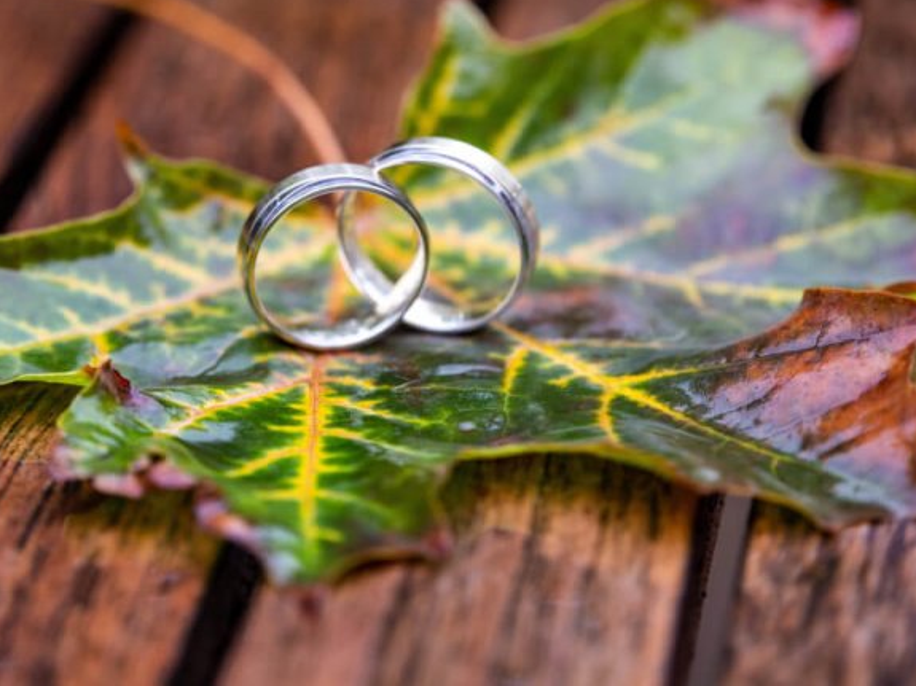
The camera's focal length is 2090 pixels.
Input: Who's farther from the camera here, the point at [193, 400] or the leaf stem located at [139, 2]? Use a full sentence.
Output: Out of the point at [193, 400] and the leaf stem located at [139, 2], the one further from the camera is the leaf stem located at [139, 2].
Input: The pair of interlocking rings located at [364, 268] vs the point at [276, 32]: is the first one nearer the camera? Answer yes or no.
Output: Yes
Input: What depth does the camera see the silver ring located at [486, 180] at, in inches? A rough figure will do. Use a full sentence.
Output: The silver ring located at [486, 180] lies at roughly 8 in from the camera.
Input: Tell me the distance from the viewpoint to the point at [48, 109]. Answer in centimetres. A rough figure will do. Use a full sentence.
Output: The point at [48, 109] lies at roughly 28 cm from the camera.
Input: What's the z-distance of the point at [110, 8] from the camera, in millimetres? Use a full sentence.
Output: The z-distance from the camera to the point at [110, 8] is 299 mm.
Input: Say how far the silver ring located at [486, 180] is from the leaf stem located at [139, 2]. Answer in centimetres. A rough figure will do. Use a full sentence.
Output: The silver ring located at [486, 180] and the leaf stem located at [139, 2] are 10 cm apart.
